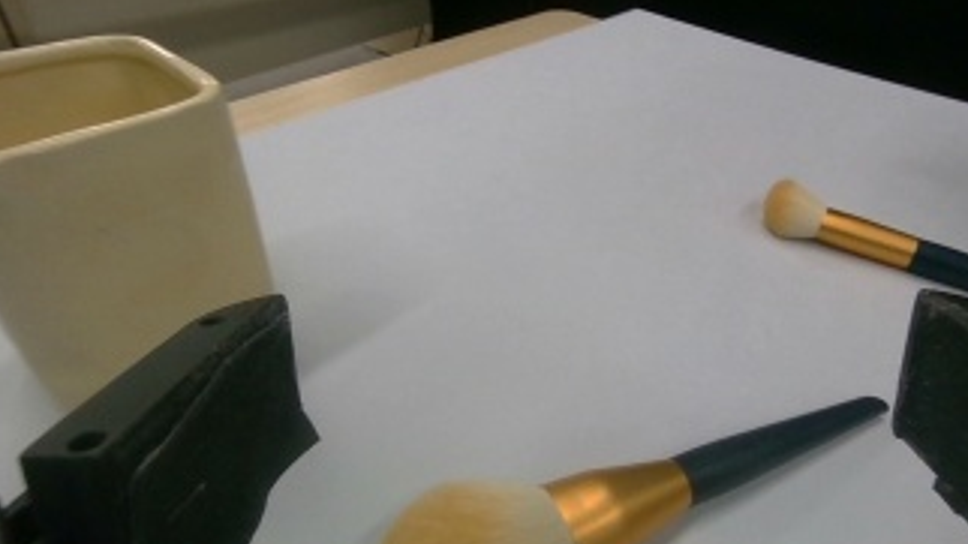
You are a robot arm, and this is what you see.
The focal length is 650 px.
Width across the gold ferrule @ [617, 503], please.
=> roughly 0.023 meters
Estimate the distance from the camera to the gold ferrule @ [617, 503].
=> roughly 0.197 meters
